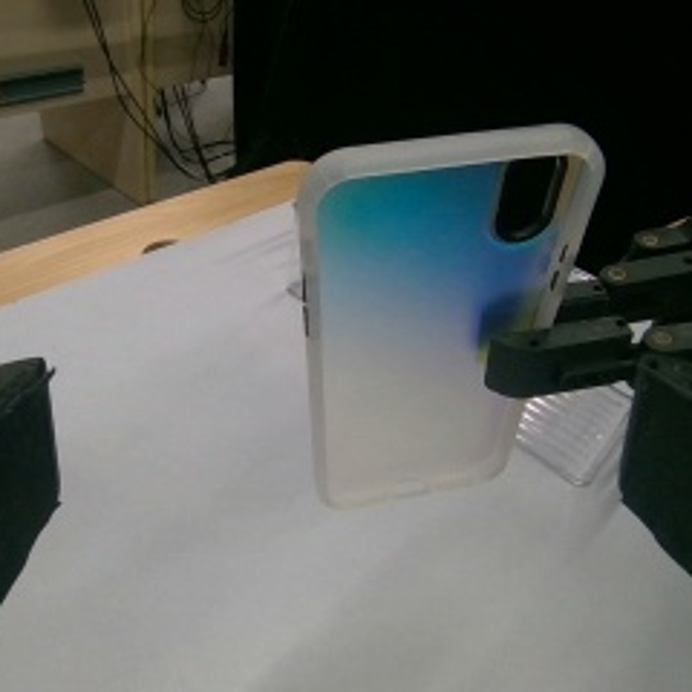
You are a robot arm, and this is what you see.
In reality, the phone case @ (433, 266) is eight centimetres wide.
Relative to the camera, the phone case @ (433, 266) sits at a depth of seventeen centimetres.
